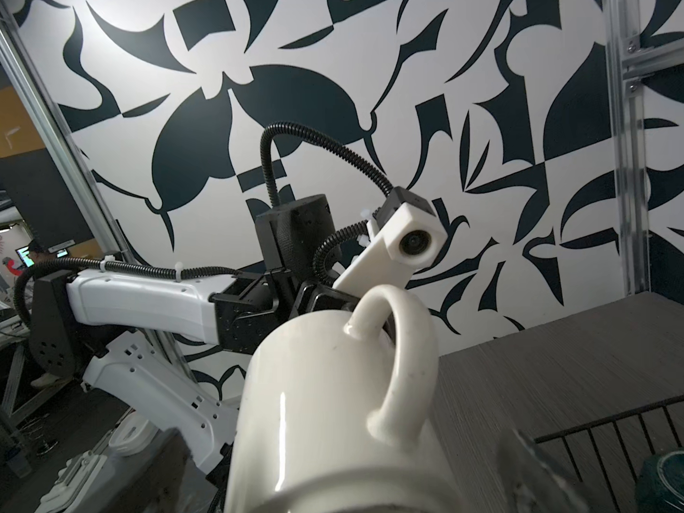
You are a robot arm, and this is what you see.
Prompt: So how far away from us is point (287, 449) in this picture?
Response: Approx. 9.7 centimeters

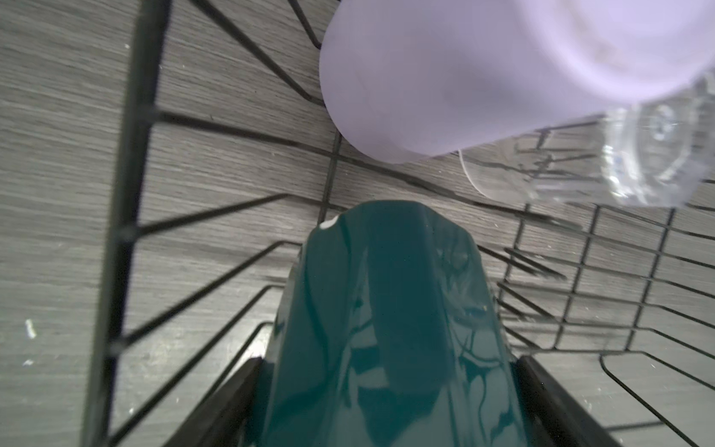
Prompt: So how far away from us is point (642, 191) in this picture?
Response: Approx. 10.9 centimeters

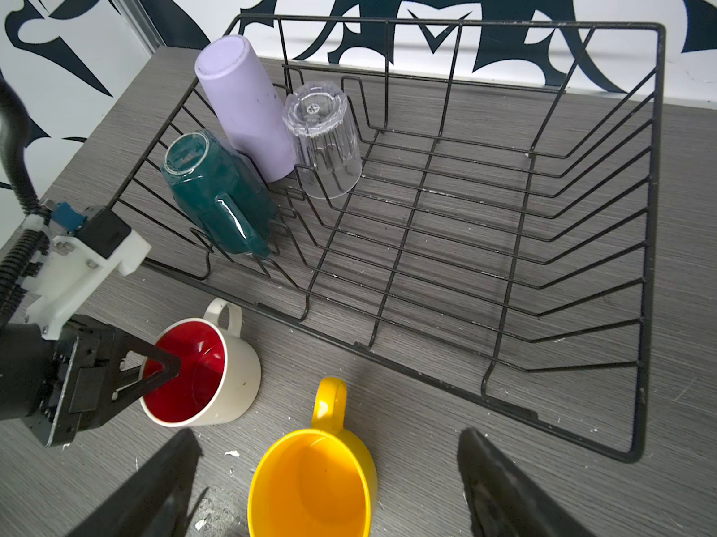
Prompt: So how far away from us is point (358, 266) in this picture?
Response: Approx. 35.1 centimeters

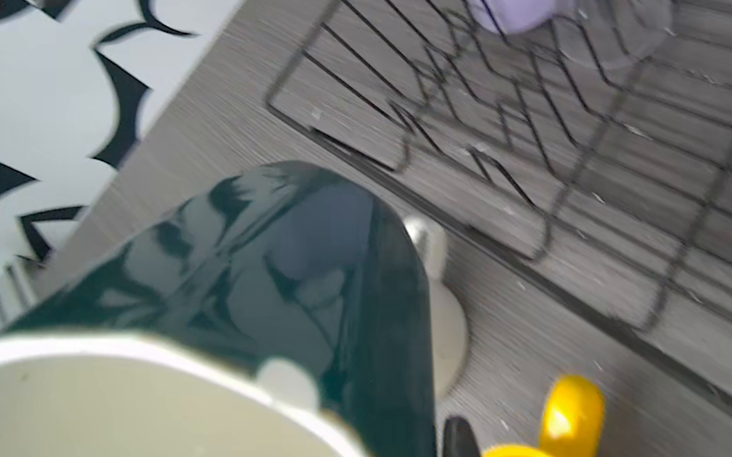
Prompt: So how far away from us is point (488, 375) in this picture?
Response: Approx. 36.0 centimeters

